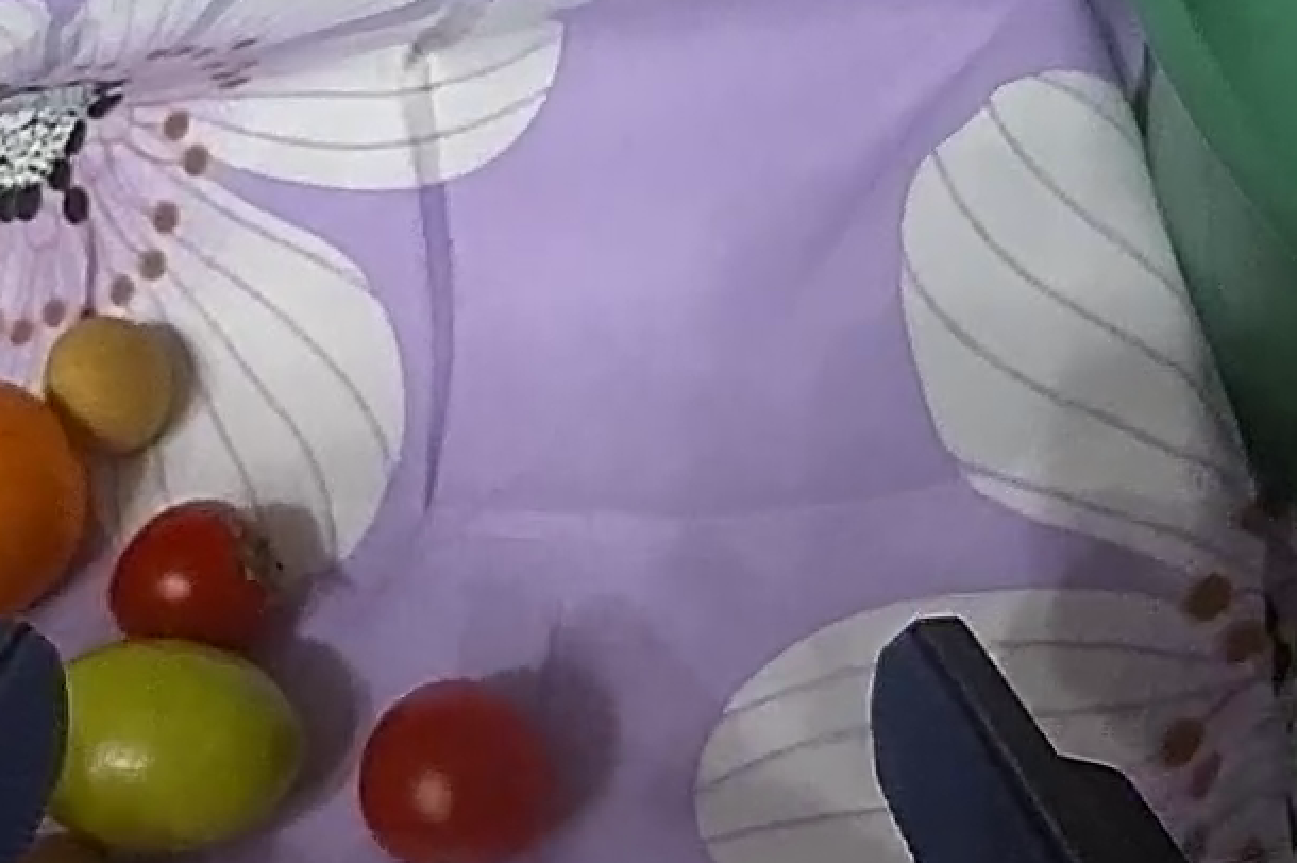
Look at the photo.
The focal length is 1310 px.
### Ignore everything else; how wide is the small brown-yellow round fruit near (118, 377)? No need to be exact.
3 centimetres

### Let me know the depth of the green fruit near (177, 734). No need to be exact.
18 centimetres

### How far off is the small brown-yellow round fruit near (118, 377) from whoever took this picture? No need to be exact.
24 centimetres

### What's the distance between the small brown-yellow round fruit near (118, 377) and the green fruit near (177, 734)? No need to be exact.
8 centimetres

